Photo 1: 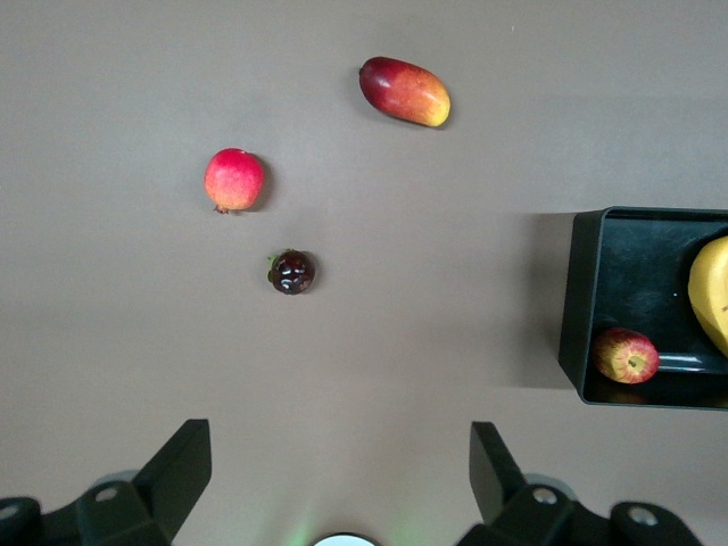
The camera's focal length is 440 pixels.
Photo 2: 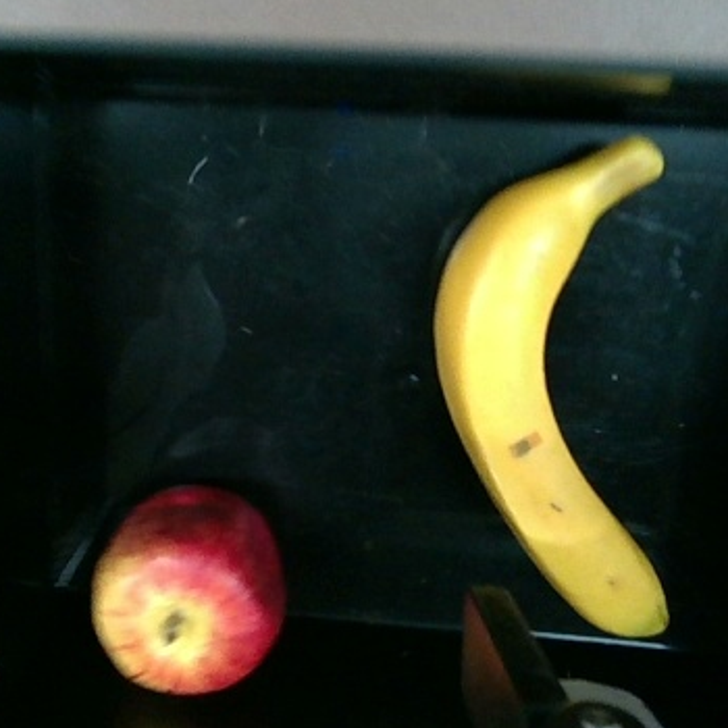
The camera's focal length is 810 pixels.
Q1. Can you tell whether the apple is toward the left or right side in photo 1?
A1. right

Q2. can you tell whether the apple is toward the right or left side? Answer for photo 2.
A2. left

